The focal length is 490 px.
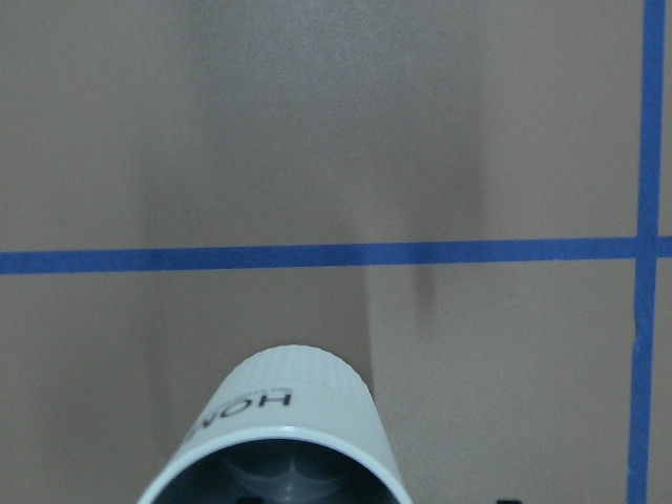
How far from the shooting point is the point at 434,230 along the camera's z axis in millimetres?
222

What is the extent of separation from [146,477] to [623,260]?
246 mm

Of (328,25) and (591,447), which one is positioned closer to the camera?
(328,25)

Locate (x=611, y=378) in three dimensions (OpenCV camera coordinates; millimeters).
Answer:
(131, 61, 231)

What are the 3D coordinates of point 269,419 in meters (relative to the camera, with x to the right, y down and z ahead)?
(-0.020, 0.049, 0.140)

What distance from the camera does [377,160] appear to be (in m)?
0.219

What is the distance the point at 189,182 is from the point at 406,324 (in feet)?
0.388

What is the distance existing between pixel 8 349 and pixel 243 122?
0.149 m

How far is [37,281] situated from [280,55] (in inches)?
5.88

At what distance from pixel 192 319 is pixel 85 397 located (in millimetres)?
62

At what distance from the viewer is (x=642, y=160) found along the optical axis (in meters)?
0.222

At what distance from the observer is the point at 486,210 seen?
0.729ft

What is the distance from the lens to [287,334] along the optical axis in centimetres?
22.5

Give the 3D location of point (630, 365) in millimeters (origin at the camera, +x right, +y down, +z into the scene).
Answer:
(140, 55, 231)

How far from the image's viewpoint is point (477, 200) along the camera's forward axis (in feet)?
0.727

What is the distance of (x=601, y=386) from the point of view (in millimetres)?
232

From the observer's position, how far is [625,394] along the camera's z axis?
23.2 cm

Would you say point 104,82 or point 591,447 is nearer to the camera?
point 104,82

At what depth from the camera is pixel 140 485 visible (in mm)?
229
